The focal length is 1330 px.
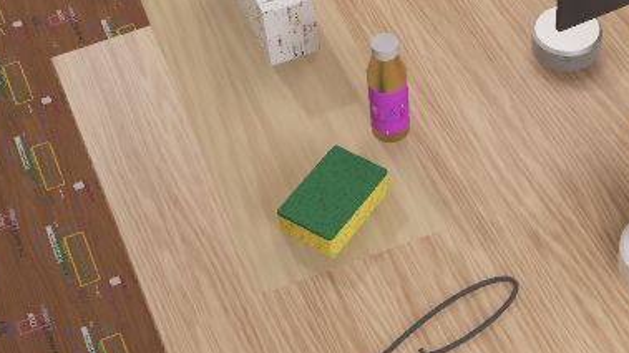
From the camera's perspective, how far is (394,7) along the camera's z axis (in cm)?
166.0

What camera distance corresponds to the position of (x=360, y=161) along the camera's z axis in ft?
4.79

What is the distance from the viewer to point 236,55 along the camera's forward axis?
5.351ft

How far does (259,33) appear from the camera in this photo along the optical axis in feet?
5.30

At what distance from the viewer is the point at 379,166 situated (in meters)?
1.45

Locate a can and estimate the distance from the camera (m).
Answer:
(565, 45), 1.545 m

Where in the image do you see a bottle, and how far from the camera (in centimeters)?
[387,90], 145.2 centimeters

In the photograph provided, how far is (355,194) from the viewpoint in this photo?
1.43 metres

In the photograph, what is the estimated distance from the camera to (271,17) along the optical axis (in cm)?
155.4

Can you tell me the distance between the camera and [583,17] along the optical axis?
1.42 metres
